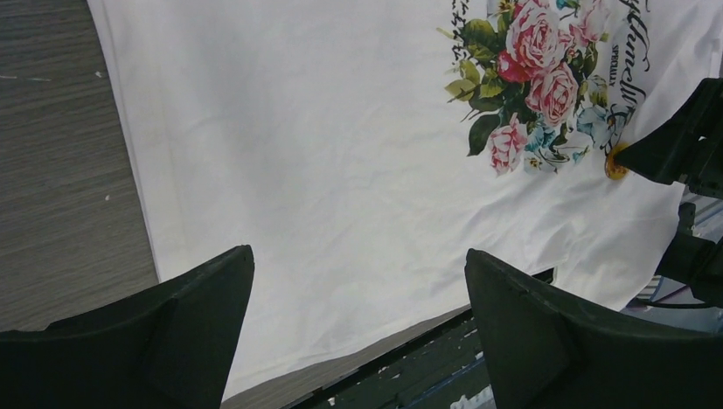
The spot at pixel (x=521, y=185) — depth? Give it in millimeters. 383 mm
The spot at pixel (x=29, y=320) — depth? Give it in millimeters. 231 mm
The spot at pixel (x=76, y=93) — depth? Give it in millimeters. 213 mm
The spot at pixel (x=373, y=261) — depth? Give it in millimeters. 328 mm
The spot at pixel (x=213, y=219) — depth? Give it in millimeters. 262 mm
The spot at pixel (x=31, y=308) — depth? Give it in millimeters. 230 mm
